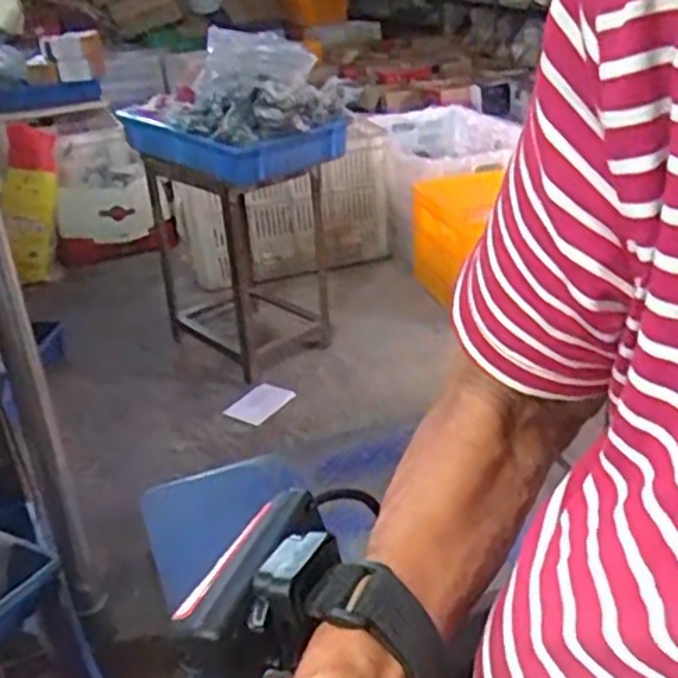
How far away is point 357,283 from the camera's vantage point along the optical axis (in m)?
1.92

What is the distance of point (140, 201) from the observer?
2359 mm

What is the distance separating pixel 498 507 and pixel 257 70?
117.0 cm

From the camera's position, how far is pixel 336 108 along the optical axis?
1.43 m

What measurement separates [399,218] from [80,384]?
0.94 meters

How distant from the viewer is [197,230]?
6.713ft

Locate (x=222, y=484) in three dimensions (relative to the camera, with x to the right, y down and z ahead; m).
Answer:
(-0.175, 0.219, 1.176)

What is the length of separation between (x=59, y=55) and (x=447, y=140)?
1345 mm

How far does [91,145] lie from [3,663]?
1.84 metres

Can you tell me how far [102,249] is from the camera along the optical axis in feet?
7.50

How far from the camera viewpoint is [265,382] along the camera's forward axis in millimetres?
1641

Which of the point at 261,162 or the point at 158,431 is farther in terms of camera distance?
the point at 158,431

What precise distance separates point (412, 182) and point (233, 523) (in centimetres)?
113.1

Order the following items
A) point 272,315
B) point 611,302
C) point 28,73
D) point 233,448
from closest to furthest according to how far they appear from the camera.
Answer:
point 611,302, point 233,448, point 272,315, point 28,73

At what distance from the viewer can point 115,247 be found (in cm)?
231.4

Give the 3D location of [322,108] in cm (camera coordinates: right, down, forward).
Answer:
(-2.9, -42.0, 141.4)

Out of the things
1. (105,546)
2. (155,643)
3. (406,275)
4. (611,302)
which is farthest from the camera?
(406,275)

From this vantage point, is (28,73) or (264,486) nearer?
(264,486)

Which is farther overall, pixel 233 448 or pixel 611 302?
pixel 233 448

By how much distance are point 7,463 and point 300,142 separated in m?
0.71

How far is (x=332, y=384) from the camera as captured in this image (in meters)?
1.60

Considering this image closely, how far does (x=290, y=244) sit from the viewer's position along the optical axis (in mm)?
2057

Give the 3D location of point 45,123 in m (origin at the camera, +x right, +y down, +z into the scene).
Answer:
(-0.942, -0.691, 2.500)
